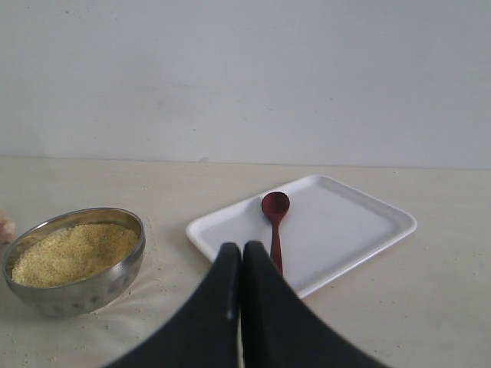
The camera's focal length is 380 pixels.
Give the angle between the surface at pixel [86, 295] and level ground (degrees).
75
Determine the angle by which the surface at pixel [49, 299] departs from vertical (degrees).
13
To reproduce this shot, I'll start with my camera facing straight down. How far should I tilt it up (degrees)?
62
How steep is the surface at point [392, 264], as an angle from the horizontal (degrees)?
0
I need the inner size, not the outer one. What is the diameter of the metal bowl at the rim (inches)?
5.2
